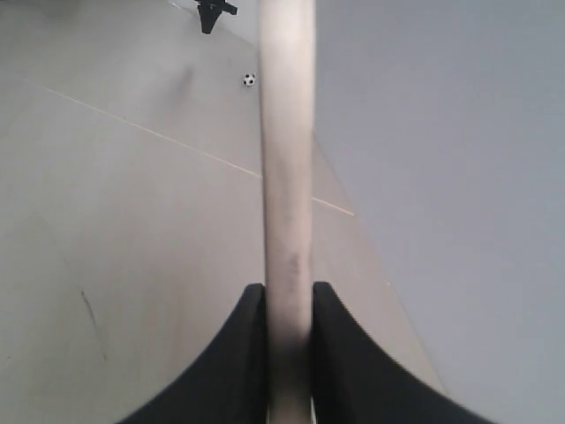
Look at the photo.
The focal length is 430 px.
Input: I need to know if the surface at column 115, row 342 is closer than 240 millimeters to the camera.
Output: no
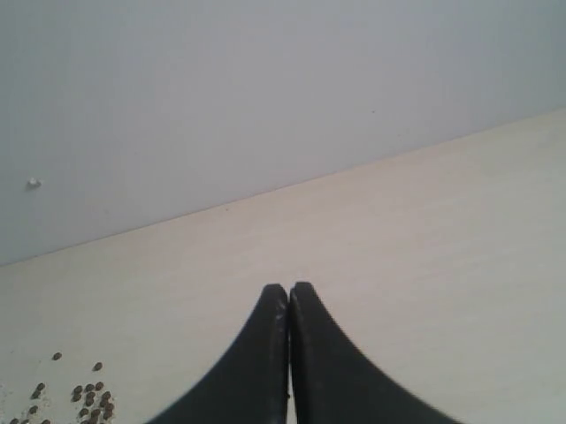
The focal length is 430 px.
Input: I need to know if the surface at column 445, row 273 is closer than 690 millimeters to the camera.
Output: yes
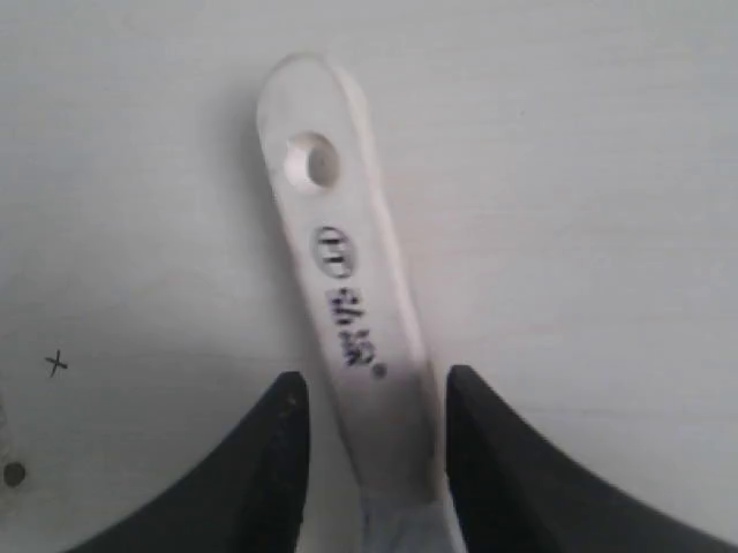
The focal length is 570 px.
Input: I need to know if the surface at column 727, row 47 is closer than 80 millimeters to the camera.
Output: no
